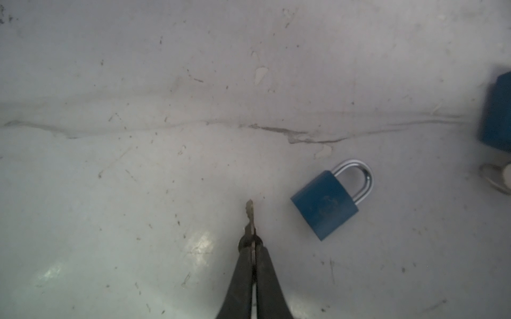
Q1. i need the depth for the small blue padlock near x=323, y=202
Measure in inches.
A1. 3.5

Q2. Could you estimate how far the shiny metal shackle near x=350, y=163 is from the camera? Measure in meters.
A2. 0.100

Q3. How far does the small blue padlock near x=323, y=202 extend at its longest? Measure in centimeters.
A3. 4.5

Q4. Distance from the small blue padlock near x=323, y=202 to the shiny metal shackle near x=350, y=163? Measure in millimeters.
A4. 28

